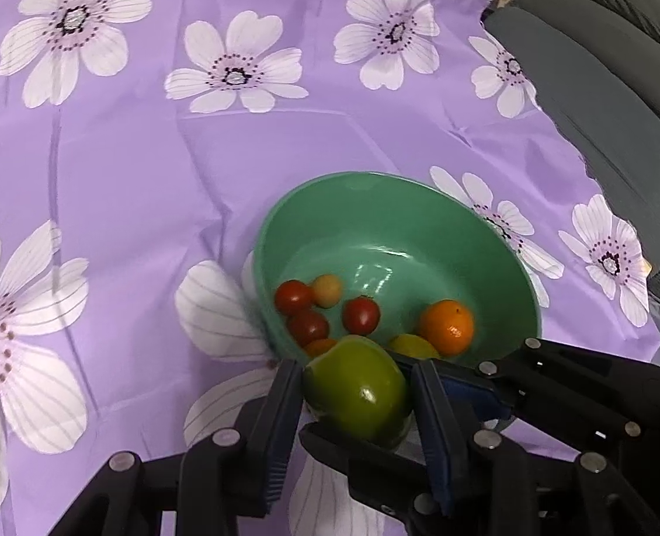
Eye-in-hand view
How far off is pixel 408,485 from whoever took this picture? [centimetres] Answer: The camera is separated from pixel 408,485 by 8.4 centimetres.
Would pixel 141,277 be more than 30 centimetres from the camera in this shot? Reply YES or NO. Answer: NO.
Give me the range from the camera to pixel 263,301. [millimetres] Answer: The camera is separated from pixel 263,301 by 188 millimetres.
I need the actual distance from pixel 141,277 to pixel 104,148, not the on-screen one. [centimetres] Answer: Pixel 141,277 and pixel 104,148 are 22.5 centimetres apart.
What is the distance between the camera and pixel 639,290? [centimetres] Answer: The depth of pixel 639,290 is 45.9 centimetres.
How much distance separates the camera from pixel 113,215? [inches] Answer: Pixel 113,215 is at a depth of 11.3 inches.
